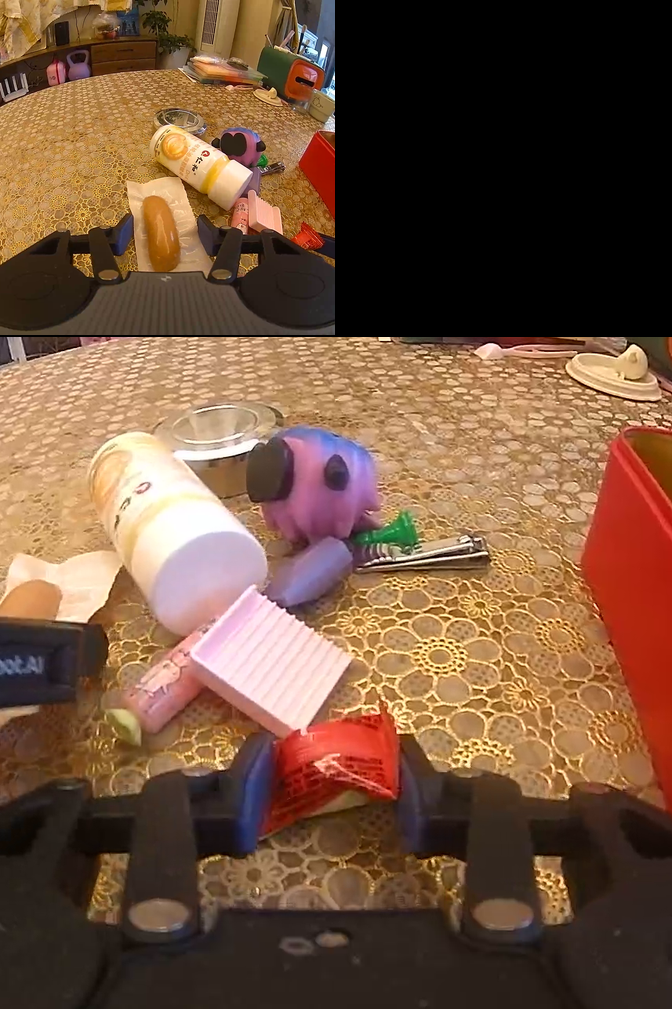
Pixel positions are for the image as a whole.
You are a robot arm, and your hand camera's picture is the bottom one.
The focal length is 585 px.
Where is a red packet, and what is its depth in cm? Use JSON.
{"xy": [336, 769], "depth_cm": 13.0}
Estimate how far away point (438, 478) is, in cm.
29.9
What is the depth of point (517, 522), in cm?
26.9
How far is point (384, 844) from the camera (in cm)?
15.4
